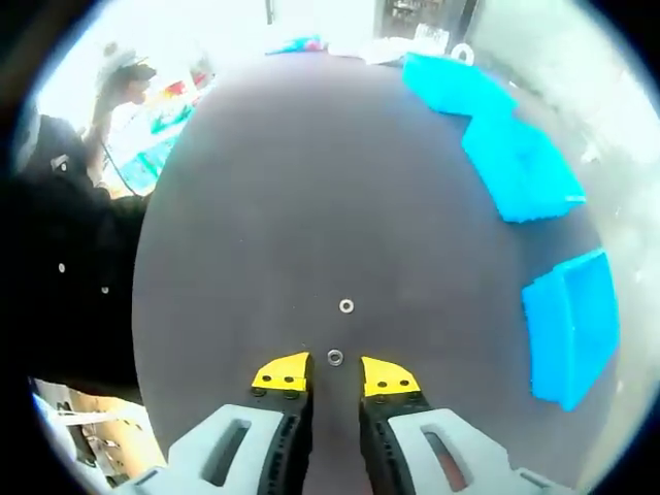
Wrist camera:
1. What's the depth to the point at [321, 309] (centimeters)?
13.8 centimeters
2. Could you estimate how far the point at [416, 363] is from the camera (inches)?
5.0 inches
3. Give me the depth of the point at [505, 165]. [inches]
5.7 inches
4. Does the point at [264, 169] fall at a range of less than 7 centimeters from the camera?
No
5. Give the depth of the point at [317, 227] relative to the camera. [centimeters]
15.8 centimeters
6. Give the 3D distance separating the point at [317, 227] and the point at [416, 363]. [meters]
0.118 meters
